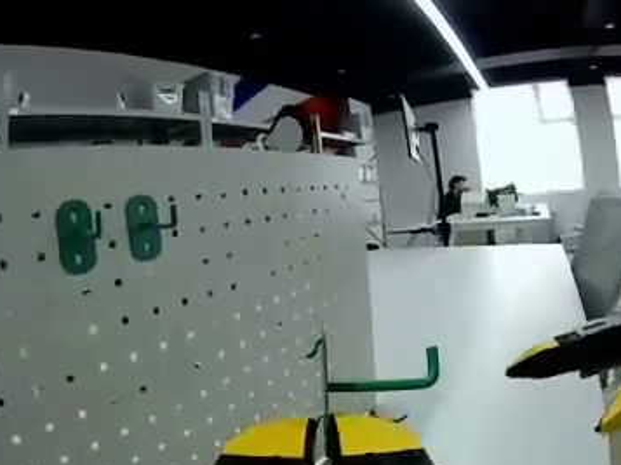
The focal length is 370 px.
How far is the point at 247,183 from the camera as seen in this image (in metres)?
0.321

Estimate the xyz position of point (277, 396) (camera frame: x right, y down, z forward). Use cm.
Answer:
(-3.3, 16.2, 33.9)

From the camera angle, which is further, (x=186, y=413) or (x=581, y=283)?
(x=581, y=283)

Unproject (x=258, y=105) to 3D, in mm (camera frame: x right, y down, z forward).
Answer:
(-568, -1383, 3818)

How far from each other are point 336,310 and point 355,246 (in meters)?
0.092

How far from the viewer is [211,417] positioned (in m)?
0.271

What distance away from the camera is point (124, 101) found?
2.156 m

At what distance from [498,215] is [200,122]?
294.6 centimetres

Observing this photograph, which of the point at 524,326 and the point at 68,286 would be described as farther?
the point at 524,326

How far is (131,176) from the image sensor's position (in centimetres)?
22.8

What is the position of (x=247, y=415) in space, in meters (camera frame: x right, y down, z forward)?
(-0.058, 0.167, 0.304)

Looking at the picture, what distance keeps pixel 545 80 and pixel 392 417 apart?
5733 mm

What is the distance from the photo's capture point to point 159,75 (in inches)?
112.94

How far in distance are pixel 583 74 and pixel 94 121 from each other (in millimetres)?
6094

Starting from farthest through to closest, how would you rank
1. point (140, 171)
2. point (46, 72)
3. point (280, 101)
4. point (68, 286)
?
point (280, 101) > point (46, 72) > point (140, 171) > point (68, 286)

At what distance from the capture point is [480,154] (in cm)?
498.8

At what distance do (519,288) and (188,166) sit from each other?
3.506ft

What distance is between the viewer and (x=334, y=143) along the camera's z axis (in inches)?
164.15

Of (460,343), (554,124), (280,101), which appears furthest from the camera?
(554,124)

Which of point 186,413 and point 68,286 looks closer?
point 68,286

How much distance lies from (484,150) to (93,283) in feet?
18.486

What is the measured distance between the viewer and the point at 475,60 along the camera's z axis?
4.075 m

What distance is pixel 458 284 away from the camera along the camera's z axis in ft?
3.801
